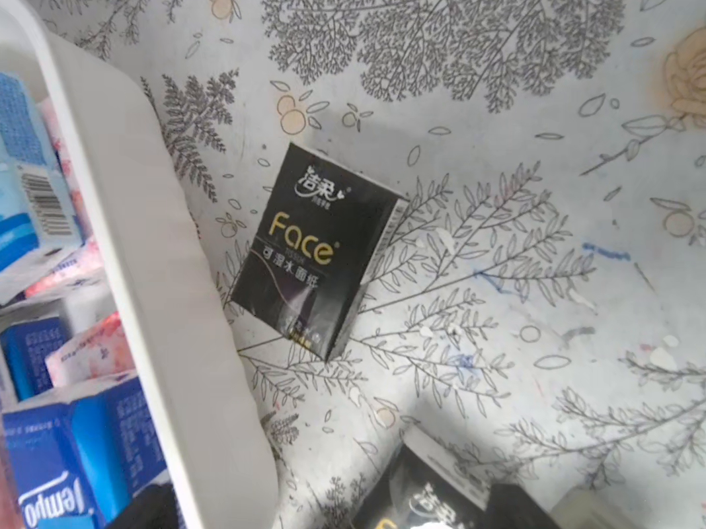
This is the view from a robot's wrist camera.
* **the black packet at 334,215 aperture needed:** 4.4 centimetres
